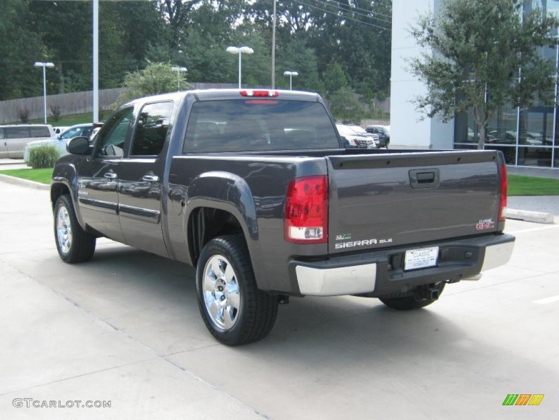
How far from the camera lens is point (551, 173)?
2162cm

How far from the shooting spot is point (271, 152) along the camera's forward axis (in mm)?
6020

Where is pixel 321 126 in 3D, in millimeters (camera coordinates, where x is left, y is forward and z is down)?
(-405, 6477, -807)

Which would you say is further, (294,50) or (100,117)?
(294,50)

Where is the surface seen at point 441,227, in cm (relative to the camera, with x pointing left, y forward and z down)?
(-116, 479, 12)

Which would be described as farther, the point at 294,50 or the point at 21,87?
the point at 294,50

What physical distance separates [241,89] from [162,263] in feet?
9.01

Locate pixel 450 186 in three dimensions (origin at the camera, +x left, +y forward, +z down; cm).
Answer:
(-123, 479, -17)

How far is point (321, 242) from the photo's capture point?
426cm

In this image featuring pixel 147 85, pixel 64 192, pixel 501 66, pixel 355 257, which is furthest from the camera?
pixel 147 85

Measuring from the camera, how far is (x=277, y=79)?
70375 mm

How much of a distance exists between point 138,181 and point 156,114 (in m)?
0.65

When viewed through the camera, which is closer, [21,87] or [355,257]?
[355,257]

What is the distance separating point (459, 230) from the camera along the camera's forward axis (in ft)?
16.2

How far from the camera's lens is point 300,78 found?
7581cm

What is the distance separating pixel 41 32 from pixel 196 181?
66.7 metres

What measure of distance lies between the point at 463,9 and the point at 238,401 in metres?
15.7

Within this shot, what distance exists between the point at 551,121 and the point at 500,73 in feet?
20.1

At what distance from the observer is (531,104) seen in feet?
60.2

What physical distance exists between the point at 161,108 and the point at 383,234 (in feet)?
8.66

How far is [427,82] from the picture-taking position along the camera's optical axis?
19031 mm

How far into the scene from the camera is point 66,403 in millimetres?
4004

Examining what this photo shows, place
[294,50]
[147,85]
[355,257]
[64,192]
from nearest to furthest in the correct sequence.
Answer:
1. [355,257]
2. [64,192]
3. [147,85]
4. [294,50]
